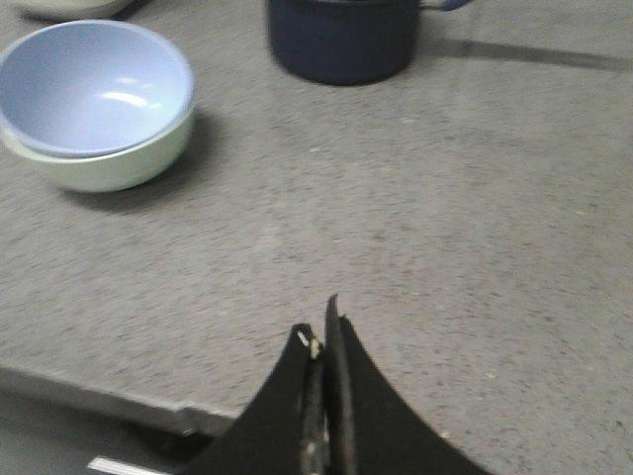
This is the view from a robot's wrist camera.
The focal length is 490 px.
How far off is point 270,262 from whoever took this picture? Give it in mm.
332
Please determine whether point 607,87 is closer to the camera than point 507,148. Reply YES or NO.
NO
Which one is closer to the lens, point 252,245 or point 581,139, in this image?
point 252,245
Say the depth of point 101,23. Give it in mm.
381
